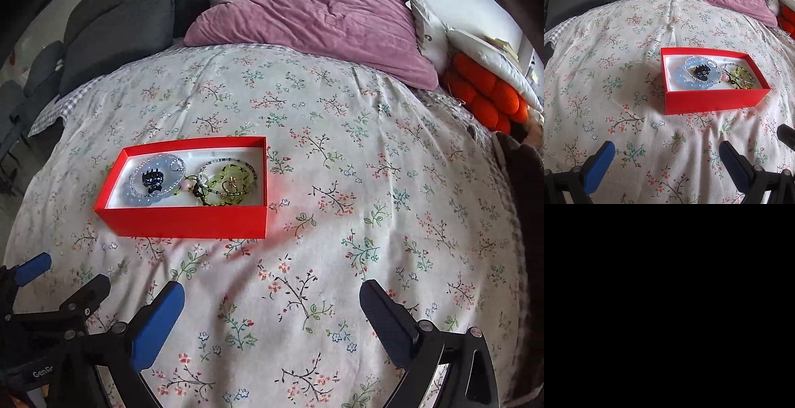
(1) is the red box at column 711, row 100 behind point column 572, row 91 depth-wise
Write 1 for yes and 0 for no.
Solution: 0
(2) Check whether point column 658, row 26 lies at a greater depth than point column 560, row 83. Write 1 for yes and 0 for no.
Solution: 1
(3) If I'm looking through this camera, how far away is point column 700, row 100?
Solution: Close to 16.2 centimetres.
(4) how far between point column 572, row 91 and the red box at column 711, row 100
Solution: Approximately 26.6 centimetres.
